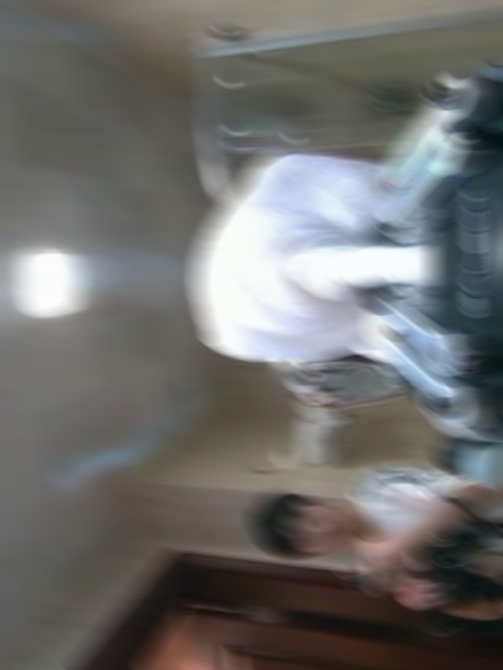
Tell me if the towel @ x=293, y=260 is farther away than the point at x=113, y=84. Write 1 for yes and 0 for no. 0
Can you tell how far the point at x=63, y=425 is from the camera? Maybe 171 cm.
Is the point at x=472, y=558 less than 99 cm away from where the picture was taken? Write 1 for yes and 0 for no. 0
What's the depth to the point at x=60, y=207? The camera is 168 cm from the point at x=60, y=207.
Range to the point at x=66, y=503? Roughly 173 cm.
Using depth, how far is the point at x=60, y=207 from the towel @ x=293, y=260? ~164 cm
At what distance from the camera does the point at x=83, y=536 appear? Somewhere near 180 cm.
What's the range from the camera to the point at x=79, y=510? About 178 cm from the camera.
